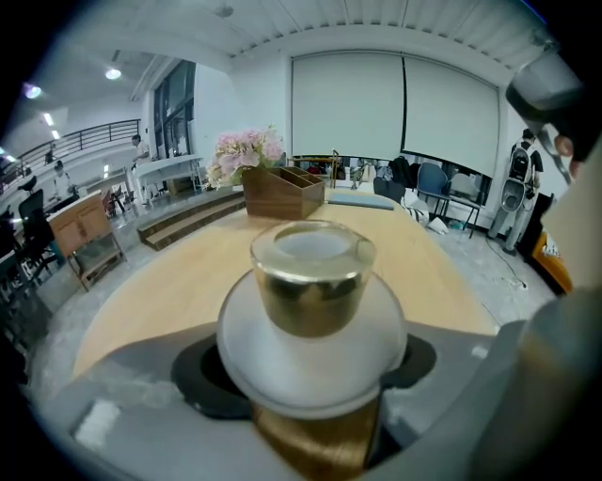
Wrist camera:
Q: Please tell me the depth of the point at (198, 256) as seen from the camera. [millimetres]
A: 199 millimetres.
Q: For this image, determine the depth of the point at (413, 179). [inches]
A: 64.0 inches.
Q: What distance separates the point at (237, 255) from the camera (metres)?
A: 0.205 metres.
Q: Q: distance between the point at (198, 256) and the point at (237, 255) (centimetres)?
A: 6.9 centimetres.
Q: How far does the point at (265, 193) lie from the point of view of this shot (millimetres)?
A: 296 millimetres.
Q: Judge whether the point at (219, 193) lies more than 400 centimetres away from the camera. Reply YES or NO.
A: NO.
